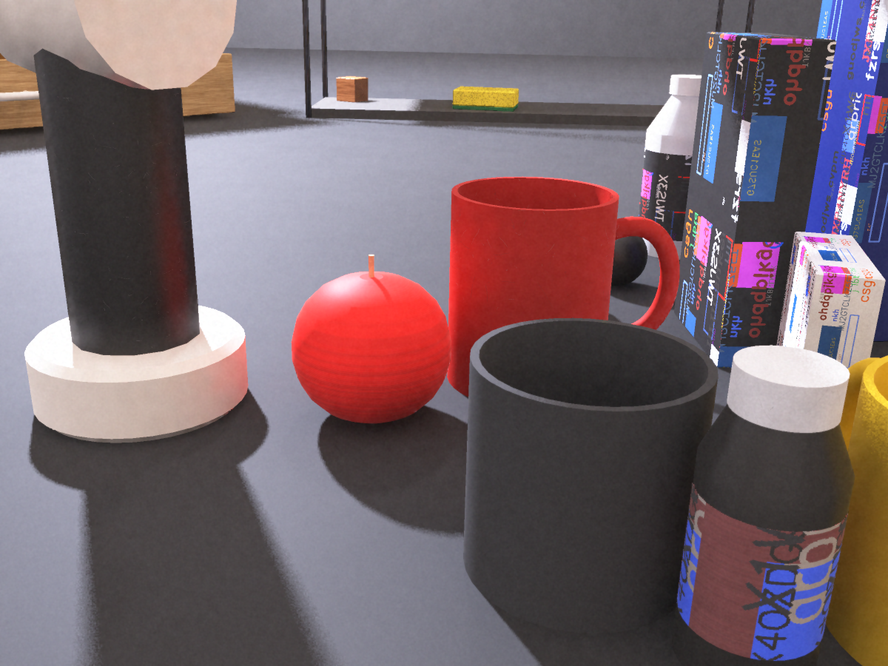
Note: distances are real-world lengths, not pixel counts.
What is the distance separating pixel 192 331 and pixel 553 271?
0.173 meters

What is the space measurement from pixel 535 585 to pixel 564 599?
0.033 ft

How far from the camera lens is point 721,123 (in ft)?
1.621

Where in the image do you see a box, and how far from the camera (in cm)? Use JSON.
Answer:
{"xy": [749, 184], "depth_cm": 46.0}

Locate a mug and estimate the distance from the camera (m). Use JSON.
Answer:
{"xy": [539, 258], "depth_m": 0.413}

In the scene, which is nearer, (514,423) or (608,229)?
(514,423)

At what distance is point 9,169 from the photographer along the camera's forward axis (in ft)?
3.290

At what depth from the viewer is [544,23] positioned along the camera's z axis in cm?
331.8

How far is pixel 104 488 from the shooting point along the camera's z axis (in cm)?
36.3

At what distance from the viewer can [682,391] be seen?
0.313 m

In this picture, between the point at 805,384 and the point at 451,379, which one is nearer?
the point at 805,384

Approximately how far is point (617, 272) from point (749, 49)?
0.195m

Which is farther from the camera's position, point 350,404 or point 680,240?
point 680,240

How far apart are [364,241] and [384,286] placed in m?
0.344

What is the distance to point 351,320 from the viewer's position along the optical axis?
0.387m

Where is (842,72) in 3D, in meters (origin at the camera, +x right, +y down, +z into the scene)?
(0.229, -0.150, 0.514)

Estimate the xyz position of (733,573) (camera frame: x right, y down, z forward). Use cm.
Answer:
(8.0, 6.7, 24.8)

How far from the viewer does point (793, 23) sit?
3.293m

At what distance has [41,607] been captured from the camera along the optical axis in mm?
292
